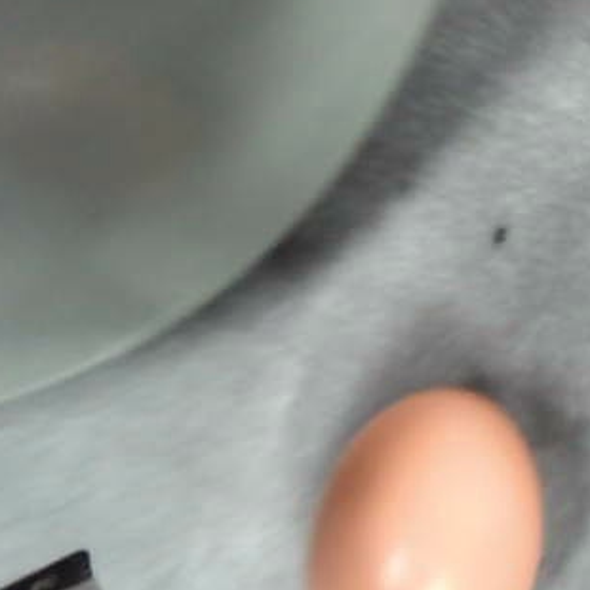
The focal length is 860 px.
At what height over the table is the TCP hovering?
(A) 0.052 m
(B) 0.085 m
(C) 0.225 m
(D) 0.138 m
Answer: (A) 0.052 m
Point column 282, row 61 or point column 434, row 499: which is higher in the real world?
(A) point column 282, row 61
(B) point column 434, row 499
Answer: (A) point column 282, row 61
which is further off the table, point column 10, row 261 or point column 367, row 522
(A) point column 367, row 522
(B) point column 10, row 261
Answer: (B) point column 10, row 261
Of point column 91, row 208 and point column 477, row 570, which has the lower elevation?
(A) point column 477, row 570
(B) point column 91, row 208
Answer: (A) point column 477, row 570
